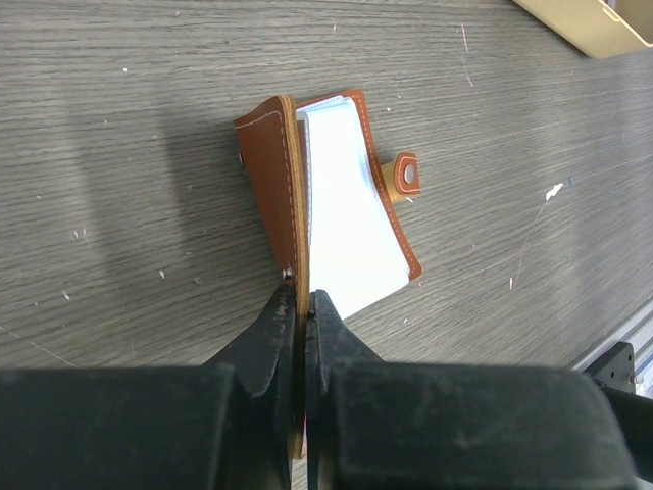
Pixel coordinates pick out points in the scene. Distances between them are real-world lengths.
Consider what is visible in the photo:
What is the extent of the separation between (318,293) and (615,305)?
16.51 inches

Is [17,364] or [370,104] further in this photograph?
[370,104]

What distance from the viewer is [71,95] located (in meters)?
0.15

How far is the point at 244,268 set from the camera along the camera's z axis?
0.637 ft

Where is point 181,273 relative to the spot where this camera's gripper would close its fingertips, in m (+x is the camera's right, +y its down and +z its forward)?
(-0.050, -0.007, 0.028)

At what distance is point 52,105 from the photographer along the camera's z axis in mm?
147

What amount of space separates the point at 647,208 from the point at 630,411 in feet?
0.78

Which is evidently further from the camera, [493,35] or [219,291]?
[493,35]

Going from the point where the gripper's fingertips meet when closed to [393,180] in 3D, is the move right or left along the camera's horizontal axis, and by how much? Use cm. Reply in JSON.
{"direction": "right", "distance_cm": 4.3}

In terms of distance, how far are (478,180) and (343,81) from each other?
4.84 inches

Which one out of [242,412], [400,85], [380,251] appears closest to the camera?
[242,412]

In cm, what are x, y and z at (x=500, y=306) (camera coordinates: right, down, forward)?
(12.3, 4.4, 31.9)

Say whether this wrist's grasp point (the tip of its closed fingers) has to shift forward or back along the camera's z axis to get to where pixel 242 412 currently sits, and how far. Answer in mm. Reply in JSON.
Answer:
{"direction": "back", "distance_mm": 106}

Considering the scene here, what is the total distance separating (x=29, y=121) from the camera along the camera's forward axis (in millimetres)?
142

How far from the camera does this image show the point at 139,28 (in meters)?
0.16

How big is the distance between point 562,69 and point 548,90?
0.03 m

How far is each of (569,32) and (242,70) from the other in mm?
270

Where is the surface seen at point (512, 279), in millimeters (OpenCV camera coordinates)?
(135, 25, 327)

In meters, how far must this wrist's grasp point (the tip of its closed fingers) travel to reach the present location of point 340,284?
0.06

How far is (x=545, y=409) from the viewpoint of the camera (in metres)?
0.03

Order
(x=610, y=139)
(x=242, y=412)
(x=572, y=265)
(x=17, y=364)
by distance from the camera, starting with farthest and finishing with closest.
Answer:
(x=610, y=139), (x=572, y=265), (x=17, y=364), (x=242, y=412)

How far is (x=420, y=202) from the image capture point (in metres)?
0.26

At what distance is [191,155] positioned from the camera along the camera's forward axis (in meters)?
0.18

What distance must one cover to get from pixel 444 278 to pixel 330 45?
0.15 meters

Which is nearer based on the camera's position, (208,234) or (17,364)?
(17,364)

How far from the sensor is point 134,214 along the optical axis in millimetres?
165

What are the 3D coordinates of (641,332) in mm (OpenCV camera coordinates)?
(336, 93, 483)
